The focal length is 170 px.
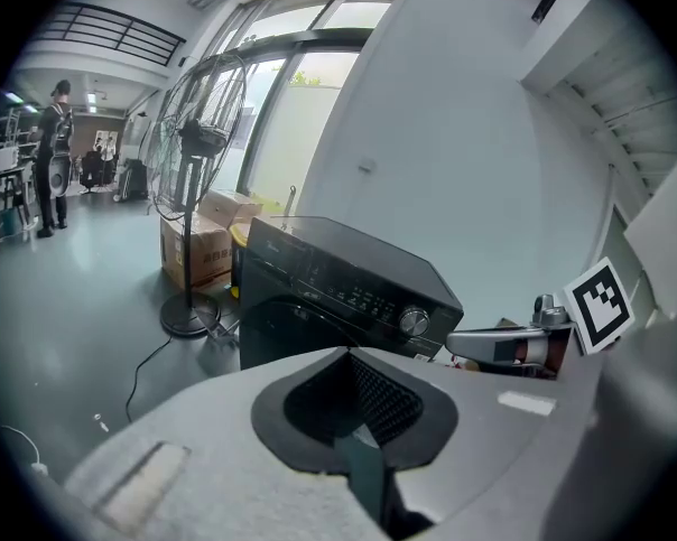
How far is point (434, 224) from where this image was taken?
89.8 cm

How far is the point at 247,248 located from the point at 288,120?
5.113ft

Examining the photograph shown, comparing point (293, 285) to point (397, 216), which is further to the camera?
point (397, 216)

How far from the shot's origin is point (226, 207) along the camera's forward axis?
1.157 meters

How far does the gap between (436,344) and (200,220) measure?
1.624 meters

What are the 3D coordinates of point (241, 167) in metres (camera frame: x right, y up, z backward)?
(-1.027, 1.080, -1.480)

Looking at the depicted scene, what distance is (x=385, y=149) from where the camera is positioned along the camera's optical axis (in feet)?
2.837

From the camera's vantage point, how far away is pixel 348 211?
104.2cm

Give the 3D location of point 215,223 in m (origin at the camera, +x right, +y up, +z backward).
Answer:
(-0.976, 0.369, -1.154)

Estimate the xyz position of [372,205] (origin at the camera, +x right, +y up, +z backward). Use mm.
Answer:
(209, 400, -985)

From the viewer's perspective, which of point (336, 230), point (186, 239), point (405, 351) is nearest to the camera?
point (405, 351)

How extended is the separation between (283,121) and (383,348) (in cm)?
193.9

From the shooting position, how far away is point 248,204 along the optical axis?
1211 millimetres

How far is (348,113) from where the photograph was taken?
856 mm

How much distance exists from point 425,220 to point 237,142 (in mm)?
2064

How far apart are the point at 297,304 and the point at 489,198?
115.6cm

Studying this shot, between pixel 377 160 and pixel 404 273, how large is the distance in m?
0.838

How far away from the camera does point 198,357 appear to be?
717 millimetres

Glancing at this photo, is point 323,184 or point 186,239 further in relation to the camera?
point 323,184

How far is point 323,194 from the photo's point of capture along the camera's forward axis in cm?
106.0

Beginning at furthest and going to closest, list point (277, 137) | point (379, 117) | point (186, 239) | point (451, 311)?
1. point (277, 137)
2. point (379, 117)
3. point (186, 239)
4. point (451, 311)

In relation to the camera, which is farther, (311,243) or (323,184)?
(323,184)

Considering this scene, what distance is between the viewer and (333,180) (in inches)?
39.99
